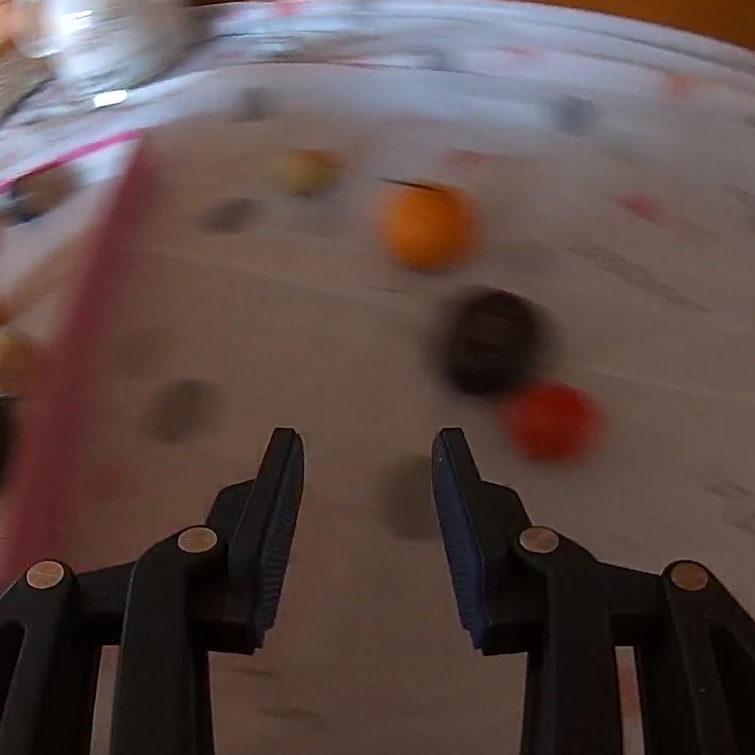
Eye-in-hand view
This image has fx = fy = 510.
From this photo, how wide is the dark round fruit at (495, 339)?
The dark round fruit at (495, 339): about 1.3in.
Straight-line distance, the white kettle at (111, 22) to the dark round fruit at (495, 339)?
Close to 18.1in.
What's nearer the camera in this picture, the white kettle or the dark round fruit at (495, 339)?
The dark round fruit, by the look of it.
